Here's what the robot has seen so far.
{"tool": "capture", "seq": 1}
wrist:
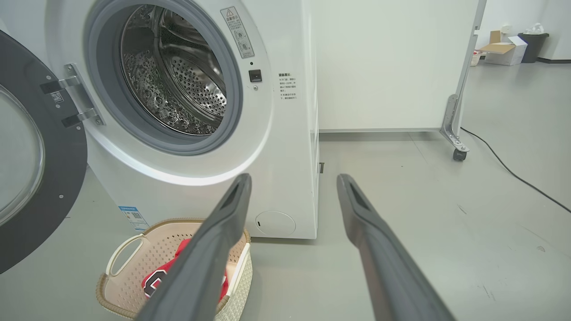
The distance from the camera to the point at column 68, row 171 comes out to 435 mm.
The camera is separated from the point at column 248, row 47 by 370 mm.
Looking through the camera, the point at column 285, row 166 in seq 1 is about 476 mm away.
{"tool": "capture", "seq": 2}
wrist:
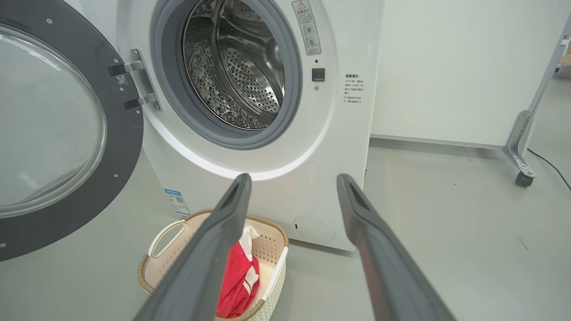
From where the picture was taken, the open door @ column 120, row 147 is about 453 mm away.
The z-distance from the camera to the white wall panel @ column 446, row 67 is 785 mm.
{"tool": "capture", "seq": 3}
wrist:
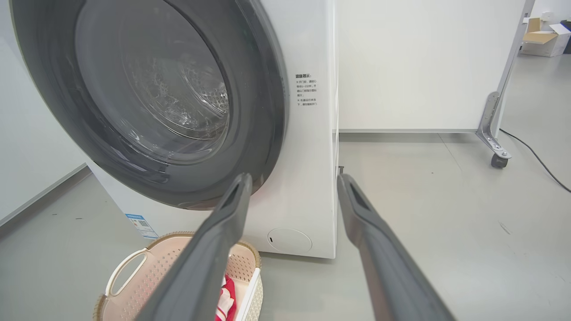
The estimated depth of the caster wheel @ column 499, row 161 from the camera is 747 mm.
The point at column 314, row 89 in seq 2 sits 386 mm from the camera.
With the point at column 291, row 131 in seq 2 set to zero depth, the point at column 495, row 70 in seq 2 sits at 292 mm.
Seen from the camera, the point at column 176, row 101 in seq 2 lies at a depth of 498 mm.
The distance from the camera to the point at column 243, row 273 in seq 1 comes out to 444 mm.
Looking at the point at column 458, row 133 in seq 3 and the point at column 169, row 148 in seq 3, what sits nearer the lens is the point at column 169, row 148 in seq 3.
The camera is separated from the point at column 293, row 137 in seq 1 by 436 mm.
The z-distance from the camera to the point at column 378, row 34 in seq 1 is 828 mm.
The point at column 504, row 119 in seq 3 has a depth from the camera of 1026 mm.
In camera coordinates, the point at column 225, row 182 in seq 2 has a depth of 556 mm.
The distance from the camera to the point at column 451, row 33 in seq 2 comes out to 725 mm.
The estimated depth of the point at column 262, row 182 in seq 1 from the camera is 510 mm.
